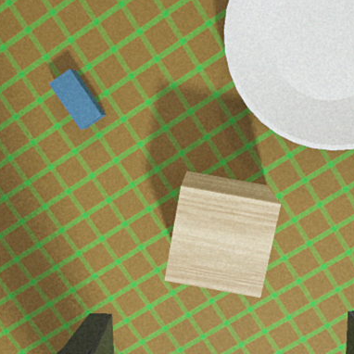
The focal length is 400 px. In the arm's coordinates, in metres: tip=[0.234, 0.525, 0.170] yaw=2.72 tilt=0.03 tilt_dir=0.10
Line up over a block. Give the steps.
Block: at (223, 235)
Where the gripper would land: (221, 237)
Offset right in the image ≈ 0.001 m
Offset up in the image ≈ 0.002 m
Image right, in the arm's axes = (cos(yaw), sin(yaw)) = (cos(2.72), sin(2.72)) = (-0.912, 0.409)
Image up, in the arm's axes = (-sin(yaw), cos(yaw)) = (-0.409, -0.912)
Move = offset right × image right + offset up × image up = 0.001 × (-0.912, 0.409) + 0.002 × (-0.409, -0.912) = (-0.002, -0.001) m
Goal = tip + move = (0.234, 0.525) + (-0.002, -0.001) = (0.232, 0.524) m
Length of the move = √((-0.002)² + (-0.001)²) = 0.002 m
Lined up already (within 0.02 m)? 0.002 < 0.02, so yes
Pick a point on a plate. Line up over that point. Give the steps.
Plate: at (335, 65)
Where the gripper would land: (221, 237)
Offset right in the image ≈ 0.076 m
Offset up in the image ≈ 0.101 m
Image right, in the arm's axes = (cos(yaw), sin(yaw)) = (cos(2.72), sin(2.72)) = (-0.912, 0.409)
Image up, in the arm's axes = (-sin(yaw), cos(yaw)) = (-0.409, -0.912)
Move = offset right × image right + offset up × image up = 0.076 × (-0.912, 0.409) + 0.101 × (-0.409, -0.912) = (-0.111, -0.061) m
Goal = tip + move = (0.234, 0.525) + (-0.111, -0.061) = (0.123, 0.464) m
Length of the move = √((-0.111)² + (-0.061)²) = 0.127 m
Lined up already (within 0.02 m)? 0.127 ≥ 0.02, so no
